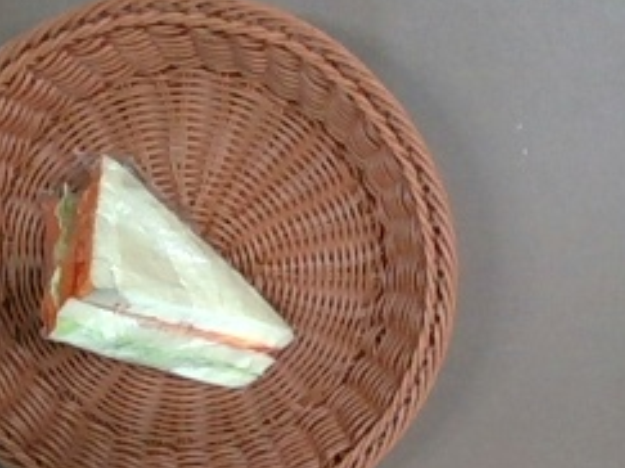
**Would the sandwich be cut away before the middle if you cropped the photo bit by bit from its right side?**
no

**Should the robot plan a wider path for the round reddish-brown basket @ [237, 106] than for the sandwich?**
yes

